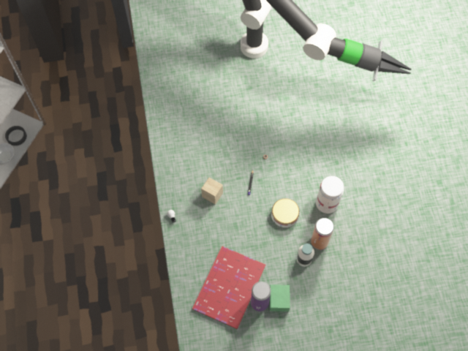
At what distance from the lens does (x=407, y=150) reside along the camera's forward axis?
222.3cm

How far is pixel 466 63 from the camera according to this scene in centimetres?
236.1

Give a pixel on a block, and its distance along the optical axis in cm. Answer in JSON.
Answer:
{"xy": [212, 191], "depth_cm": 209.2}

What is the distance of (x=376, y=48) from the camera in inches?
80.43

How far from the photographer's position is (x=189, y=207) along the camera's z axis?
2141 mm

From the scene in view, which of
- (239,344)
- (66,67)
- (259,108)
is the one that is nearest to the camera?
(239,344)

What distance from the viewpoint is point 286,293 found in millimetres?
1987

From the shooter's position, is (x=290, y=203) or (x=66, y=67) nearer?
(x=290, y=203)

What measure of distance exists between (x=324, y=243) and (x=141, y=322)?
1159 millimetres

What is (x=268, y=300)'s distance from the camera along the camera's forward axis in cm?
192.7

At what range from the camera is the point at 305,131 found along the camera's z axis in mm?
2252

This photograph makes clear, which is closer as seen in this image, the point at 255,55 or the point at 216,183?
the point at 216,183

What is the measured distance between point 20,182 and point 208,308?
1513 millimetres

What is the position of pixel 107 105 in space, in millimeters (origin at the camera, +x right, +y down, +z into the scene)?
(-610, -336, 3327)

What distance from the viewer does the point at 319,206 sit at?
2113 millimetres

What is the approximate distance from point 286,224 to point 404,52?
2.538 ft

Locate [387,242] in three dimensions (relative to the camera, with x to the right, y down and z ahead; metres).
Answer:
(0.463, 0.202, 2.093)

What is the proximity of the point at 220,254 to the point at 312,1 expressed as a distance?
1.00m
